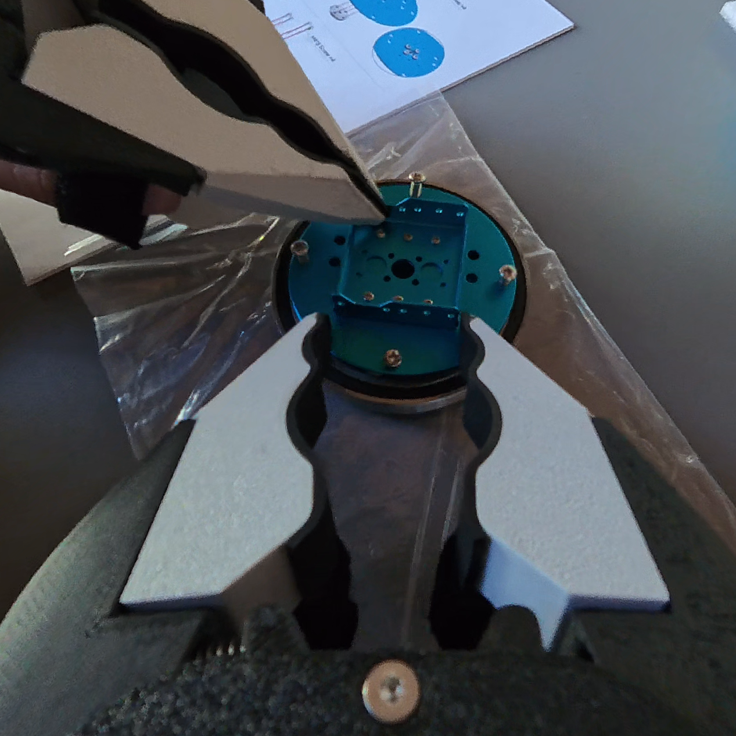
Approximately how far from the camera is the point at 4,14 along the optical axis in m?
0.108

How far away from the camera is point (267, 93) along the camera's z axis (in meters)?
0.140

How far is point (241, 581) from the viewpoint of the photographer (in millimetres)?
66

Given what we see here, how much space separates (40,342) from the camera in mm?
186

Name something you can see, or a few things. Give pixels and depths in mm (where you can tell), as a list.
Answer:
- round teal disc [368,348]: 154 mm
- clear plastic sheet [181,324]

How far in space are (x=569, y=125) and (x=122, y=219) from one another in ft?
0.644

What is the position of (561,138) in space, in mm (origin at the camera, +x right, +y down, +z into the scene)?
(92, -108, 213)

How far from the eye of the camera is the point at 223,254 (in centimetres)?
19.7

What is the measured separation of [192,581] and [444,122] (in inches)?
8.51

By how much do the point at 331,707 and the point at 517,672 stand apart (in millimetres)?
20

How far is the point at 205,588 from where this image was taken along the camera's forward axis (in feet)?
0.214

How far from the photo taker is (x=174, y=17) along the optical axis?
0.128m

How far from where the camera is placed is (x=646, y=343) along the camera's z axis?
17.4 cm

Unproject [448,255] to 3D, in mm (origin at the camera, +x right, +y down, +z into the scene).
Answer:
(29, -40, 165)
